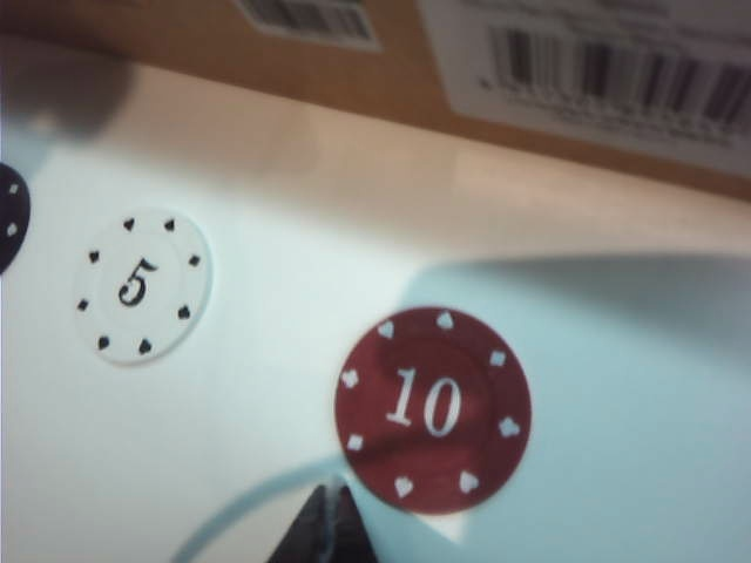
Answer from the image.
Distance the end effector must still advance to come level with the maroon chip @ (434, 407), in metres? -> 0.013 metres
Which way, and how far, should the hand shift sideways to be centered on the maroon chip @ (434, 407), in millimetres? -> 19 millimetres right
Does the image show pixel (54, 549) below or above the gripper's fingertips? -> below
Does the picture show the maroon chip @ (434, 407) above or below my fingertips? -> above
